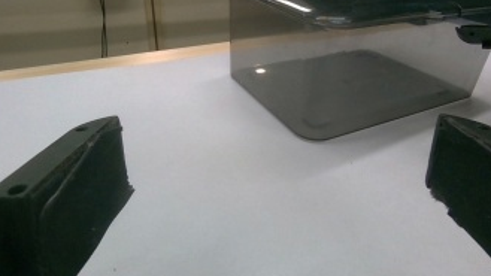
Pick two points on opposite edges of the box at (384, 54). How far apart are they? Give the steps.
True size ≈ 25.2 cm
Endpoints: (230, 58), (488, 52)
Apparent size = √((488 - 230)² + (58 - 52)²) = 258 px
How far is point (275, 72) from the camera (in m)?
0.279
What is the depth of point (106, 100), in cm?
31.4
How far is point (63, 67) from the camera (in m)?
0.435
